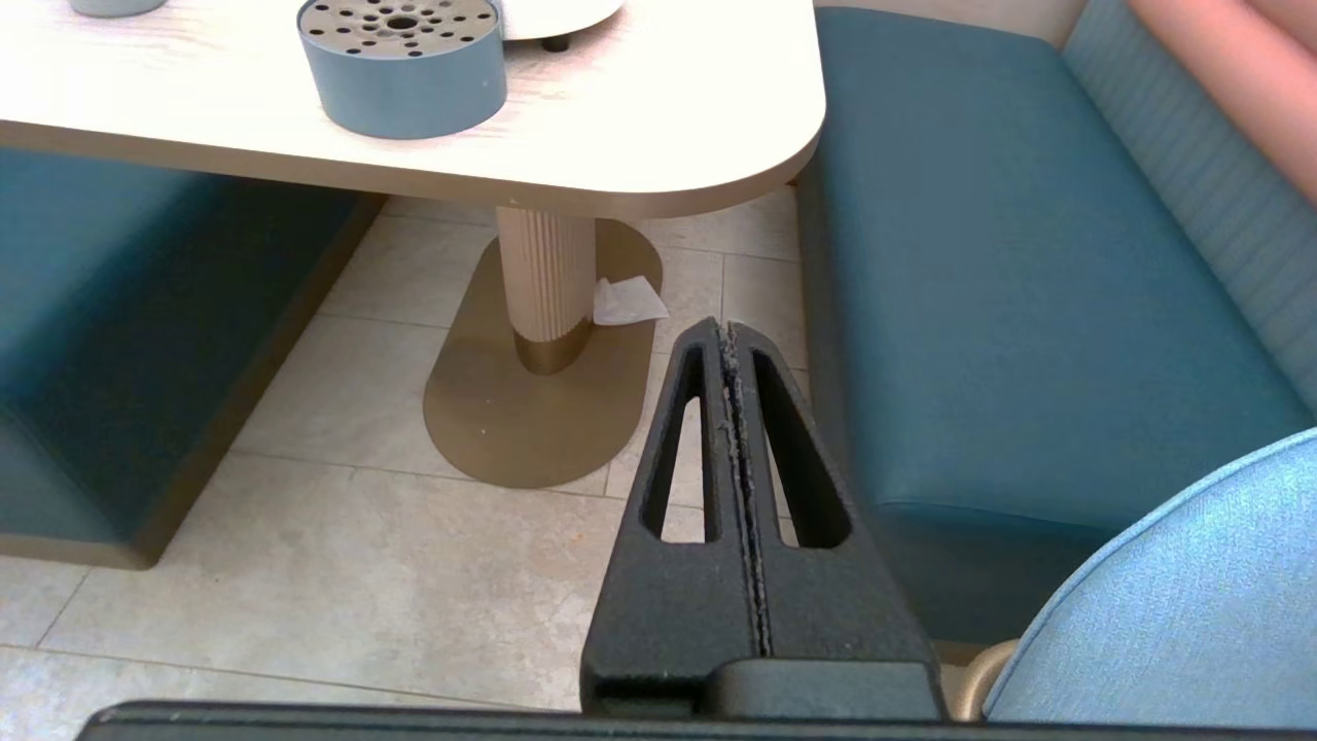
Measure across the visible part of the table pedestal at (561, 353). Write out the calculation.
Real size ~ 38.1 cm
Edges: (449, 332), (647, 370)
Size in the image = sqrt((647 - 449)**2 + (370 - 332)**2) = 202 px
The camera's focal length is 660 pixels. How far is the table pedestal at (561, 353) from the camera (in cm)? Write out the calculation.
Distance from the camera = focal length * real size / size in the image = 660 * 38.1 / 202 = 124.5 cm
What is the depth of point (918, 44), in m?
1.224
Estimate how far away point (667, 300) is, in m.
1.331
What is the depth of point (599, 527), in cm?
101.2
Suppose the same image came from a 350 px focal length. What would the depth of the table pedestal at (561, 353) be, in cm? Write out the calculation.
Distance from the camera = focal length * real size / size in the image = 350 * 38.1 / 202 = 66.0 cm
